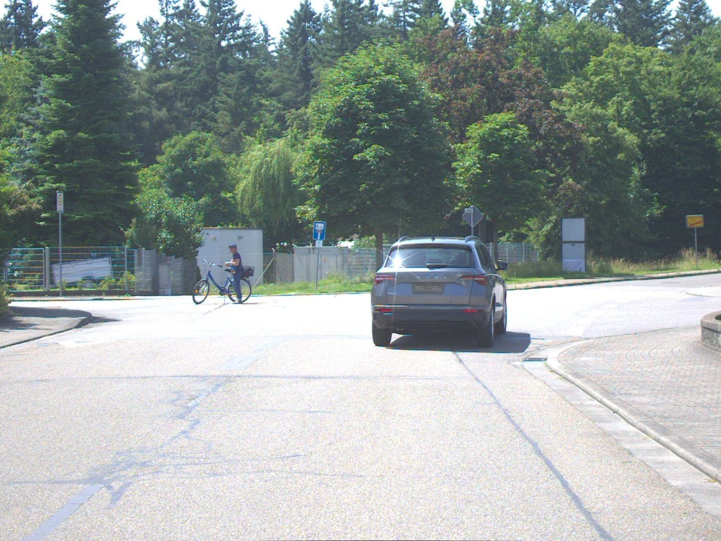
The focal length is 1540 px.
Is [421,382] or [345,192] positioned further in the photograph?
[345,192]

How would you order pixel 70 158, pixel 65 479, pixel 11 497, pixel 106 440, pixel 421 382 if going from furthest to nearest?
pixel 70 158 > pixel 421 382 > pixel 106 440 > pixel 65 479 > pixel 11 497

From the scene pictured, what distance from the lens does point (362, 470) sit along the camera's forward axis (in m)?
10.4

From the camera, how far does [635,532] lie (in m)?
8.20

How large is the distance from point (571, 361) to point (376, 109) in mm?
41517

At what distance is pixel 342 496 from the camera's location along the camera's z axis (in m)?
9.48

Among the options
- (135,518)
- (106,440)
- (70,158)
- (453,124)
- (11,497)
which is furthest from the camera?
(453,124)

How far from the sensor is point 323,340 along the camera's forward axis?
23.8 m

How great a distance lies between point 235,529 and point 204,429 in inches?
165

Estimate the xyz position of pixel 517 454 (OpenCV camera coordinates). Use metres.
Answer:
(1.14, 1.34, 11.28)

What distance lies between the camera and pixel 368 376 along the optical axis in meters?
17.7

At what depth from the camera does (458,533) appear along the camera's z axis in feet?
27.0

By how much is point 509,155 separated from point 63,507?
5627cm

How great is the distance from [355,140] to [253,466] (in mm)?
50502

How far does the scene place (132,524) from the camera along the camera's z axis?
8415 mm

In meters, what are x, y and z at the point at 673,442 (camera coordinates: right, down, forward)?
(2.39, 1.30, 11.79)

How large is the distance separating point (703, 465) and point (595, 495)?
1478 millimetres

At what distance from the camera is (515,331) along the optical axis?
24753 mm

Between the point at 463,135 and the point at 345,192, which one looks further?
the point at 463,135

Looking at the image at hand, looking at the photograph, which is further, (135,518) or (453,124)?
(453,124)

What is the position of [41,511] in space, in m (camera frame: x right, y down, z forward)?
(-1.82, 1.37, 8.86)

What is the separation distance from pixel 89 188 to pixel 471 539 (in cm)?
5171

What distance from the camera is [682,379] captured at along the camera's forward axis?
16735 millimetres
